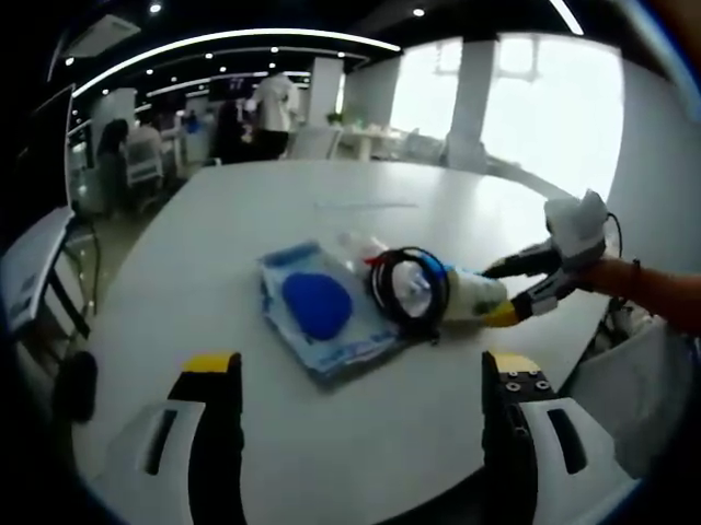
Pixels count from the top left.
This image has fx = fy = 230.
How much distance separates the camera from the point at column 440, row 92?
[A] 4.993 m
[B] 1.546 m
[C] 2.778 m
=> [C] 2.778 m
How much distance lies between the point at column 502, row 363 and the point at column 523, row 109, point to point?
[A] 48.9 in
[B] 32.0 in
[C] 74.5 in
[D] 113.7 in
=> [D] 113.7 in
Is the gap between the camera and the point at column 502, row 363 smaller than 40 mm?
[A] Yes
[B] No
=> [B] No
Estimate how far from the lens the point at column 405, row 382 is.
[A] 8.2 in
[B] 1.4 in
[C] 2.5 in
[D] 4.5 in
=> [A] 8.2 in
